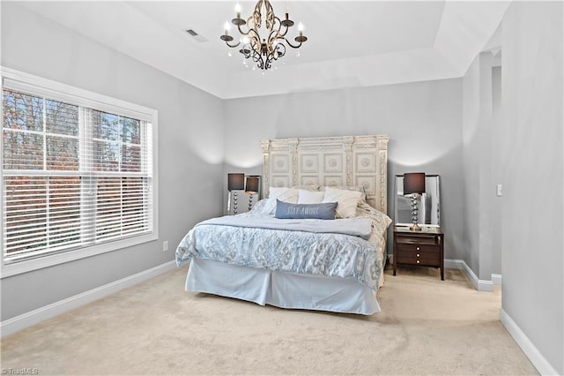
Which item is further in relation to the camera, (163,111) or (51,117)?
(163,111)

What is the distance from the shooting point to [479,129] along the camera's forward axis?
369 centimetres

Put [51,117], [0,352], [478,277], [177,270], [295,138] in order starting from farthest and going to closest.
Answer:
[295,138] > [177,270] > [478,277] > [51,117] > [0,352]

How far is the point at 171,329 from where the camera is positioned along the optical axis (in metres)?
2.64

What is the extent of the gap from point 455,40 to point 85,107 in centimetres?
407

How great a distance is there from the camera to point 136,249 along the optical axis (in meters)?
3.83

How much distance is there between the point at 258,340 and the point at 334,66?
3.92 meters

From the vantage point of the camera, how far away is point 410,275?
409 centimetres

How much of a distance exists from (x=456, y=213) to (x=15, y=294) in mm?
4944

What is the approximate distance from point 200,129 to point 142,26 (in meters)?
1.76

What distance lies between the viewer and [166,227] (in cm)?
431

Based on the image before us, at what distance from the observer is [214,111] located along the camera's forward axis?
538cm

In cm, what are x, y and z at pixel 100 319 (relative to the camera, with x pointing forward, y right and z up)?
(283, -158, -114)

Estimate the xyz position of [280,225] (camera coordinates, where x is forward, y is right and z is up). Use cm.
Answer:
(322, -1, -37)

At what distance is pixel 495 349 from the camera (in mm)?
2312

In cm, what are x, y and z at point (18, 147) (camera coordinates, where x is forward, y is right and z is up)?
(267, -216, 33)

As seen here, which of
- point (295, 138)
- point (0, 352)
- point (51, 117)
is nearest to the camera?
point (0, 352)

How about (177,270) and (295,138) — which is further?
(295,138)

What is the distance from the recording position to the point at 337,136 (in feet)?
16.3

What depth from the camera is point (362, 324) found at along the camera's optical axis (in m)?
2.72

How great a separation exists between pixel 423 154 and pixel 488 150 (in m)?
1.03

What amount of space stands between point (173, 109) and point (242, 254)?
237cm

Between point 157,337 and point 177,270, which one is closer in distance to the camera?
point 157,337
